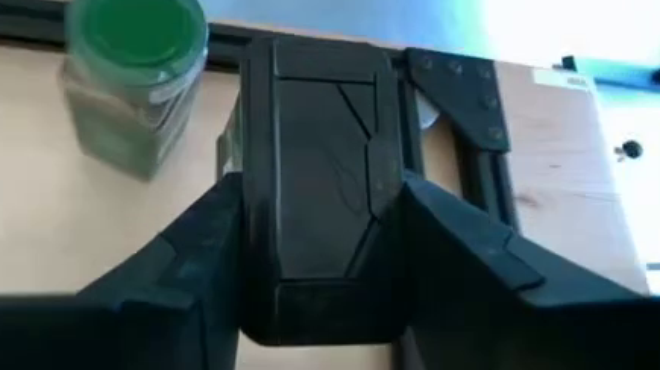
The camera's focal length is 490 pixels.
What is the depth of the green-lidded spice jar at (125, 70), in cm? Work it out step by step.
Physical size ≈ 4.6 cm
Endpoints: (65, 65), (198, 78)
Size in the image = sqrt((198 - 65)^2 + (78 - 65)^2) = 134 px
Depth = focal length * physical size / size in the image = 490 * 4.6 / 134 = 16.8 cm
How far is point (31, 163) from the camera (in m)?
0.238
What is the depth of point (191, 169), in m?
0.260
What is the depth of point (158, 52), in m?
0.161
